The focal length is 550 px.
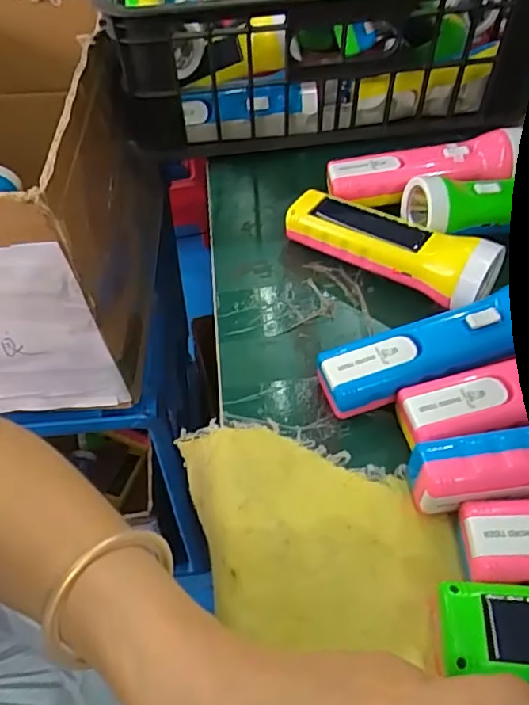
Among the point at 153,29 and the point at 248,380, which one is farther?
the point at 153,29

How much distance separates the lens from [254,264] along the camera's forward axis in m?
0.442

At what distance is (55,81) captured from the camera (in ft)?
2.114

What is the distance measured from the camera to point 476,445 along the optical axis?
296 mm

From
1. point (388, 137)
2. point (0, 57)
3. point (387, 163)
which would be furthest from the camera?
point (0, 57)

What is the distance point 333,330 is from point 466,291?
0.094 m

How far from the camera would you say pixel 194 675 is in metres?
0.180

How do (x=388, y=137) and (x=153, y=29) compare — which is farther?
(x=388, y=137)

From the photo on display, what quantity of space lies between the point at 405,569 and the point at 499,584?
48 mm

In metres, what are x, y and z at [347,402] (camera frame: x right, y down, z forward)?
(0.051, 0.030, 0.337)

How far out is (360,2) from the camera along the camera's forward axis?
42.6 cm

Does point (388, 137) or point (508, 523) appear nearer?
point (508, 523)

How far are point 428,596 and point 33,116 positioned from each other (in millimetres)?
679

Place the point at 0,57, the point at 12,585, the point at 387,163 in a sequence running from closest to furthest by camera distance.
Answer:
the point at 12,585 < the point at 387,163 < the point at 0,57

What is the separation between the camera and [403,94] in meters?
0.505

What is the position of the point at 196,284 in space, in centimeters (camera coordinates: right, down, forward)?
(-18.1, -18.1, 147.1)

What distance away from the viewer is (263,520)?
1.025 feet

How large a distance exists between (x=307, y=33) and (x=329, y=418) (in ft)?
1.220

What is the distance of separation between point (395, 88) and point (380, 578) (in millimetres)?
417

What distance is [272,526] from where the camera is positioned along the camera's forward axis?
310 millimetres

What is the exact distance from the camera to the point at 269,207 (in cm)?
48.4

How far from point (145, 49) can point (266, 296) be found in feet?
0.740

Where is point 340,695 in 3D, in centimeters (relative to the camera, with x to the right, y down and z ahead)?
(2.3, 10.5, 16.8)
